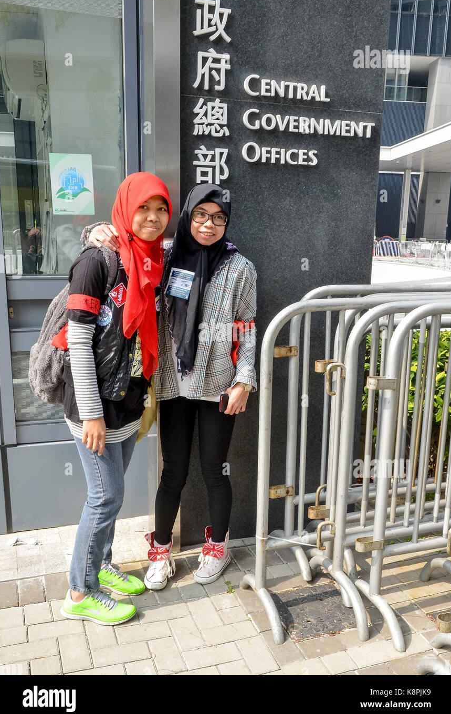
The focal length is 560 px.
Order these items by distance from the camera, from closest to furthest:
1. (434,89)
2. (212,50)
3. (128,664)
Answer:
(128,664)
(212,50)
(434,89)

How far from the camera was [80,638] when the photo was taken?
8.56 feet

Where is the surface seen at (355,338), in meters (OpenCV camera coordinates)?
(0.61, -0.09, 2.61)

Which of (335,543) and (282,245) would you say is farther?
(282,245)

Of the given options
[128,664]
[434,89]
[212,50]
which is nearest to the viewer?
[128,664]

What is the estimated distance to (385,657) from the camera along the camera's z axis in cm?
254

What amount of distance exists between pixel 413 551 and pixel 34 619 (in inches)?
75.5

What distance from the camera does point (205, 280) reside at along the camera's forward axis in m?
2.73

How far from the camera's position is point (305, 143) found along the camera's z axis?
3.26 metres

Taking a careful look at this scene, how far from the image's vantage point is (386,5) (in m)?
3.31

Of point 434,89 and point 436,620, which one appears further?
point 434,89

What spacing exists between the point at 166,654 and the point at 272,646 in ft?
1.61

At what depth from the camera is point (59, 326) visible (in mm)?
2486

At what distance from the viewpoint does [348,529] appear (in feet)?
9.58

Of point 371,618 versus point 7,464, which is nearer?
point 371,618

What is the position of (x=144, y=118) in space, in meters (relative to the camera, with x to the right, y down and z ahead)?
(-0.48, -1.41, 3.32)

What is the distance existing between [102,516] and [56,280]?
4.94 ft

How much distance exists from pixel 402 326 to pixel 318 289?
66cm

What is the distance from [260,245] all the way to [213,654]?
2.15 meters

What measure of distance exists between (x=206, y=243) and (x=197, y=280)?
0.19 metres

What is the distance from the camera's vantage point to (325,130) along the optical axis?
327cm

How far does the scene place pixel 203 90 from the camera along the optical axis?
2972 mm

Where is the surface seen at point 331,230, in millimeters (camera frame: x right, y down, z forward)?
(647, -774, 3419)
